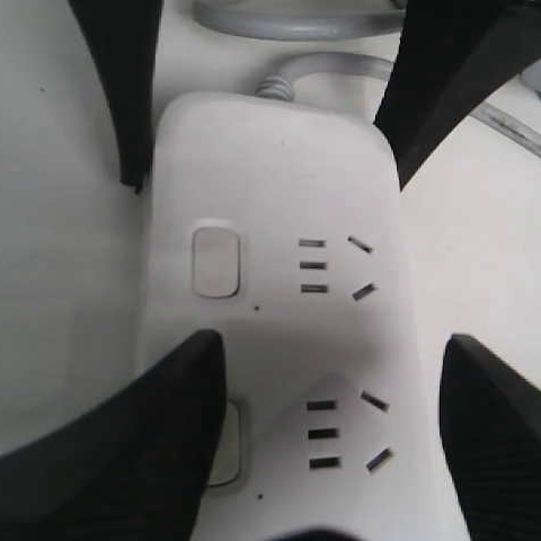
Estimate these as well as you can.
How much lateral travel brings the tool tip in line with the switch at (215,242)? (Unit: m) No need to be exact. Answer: 0.03 m to the left
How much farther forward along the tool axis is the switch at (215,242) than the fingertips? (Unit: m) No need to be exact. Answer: about 0.03 m
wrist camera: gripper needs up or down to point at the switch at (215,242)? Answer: up
